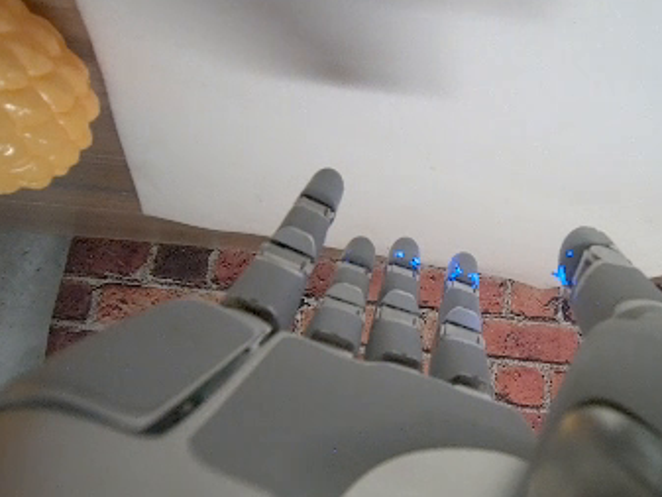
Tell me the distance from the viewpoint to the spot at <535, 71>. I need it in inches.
It's 8 in away.
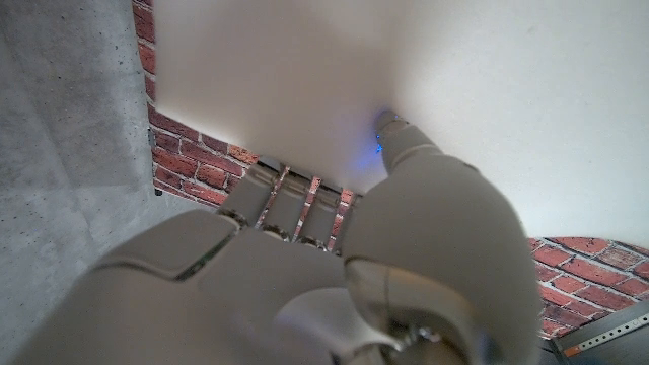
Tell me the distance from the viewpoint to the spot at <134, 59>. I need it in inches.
It's 24 in away.
